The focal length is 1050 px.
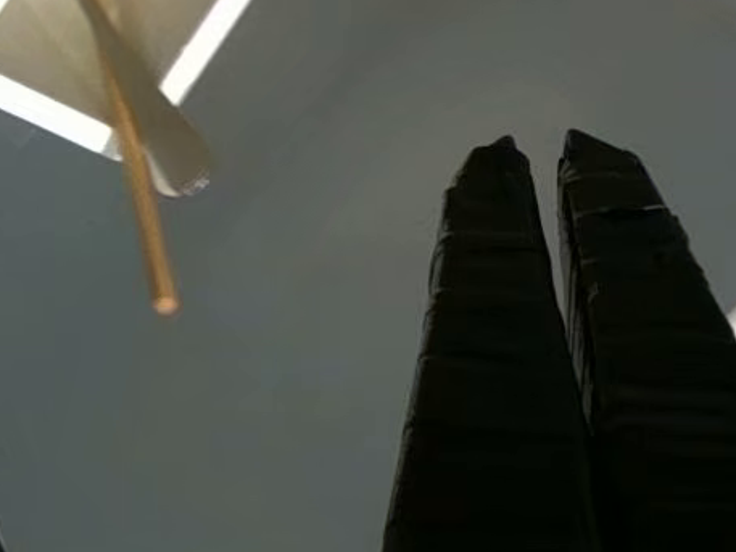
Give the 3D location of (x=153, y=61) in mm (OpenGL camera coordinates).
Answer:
(-71, 71, -351)

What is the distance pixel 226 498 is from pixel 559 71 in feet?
0.530

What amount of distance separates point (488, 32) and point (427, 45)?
0.93 inches

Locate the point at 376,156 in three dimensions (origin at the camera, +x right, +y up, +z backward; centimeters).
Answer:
(0.2, 3.9, -34.2)

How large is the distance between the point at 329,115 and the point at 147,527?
146 millimetres

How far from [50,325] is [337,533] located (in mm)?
161

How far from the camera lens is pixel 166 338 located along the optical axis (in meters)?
0.356

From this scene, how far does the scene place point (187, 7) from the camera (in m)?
0.343

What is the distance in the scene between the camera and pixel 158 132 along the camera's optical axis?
1.145 feet

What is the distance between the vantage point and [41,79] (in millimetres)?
344

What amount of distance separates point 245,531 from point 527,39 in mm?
173

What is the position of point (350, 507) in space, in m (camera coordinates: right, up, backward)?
(-0.005, -0.063, -0.287)

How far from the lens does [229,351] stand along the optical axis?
0.338 m

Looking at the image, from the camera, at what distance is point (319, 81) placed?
37.4 centimetres

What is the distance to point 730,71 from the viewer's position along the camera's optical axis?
0.282m

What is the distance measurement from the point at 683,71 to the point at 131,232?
0.207 metres

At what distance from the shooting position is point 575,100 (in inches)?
12.10

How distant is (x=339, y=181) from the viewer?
345mm
